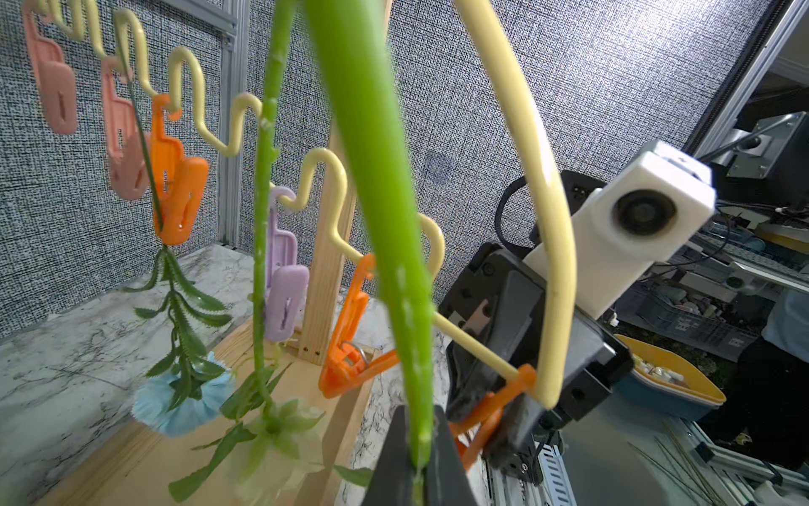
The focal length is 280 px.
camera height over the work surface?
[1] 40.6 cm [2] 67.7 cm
[1] 40.6 cm
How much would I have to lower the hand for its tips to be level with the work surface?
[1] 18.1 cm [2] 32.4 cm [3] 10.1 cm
[2] 32.4 cm
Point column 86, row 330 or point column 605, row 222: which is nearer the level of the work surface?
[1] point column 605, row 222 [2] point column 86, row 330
[2] point column 86, row 330
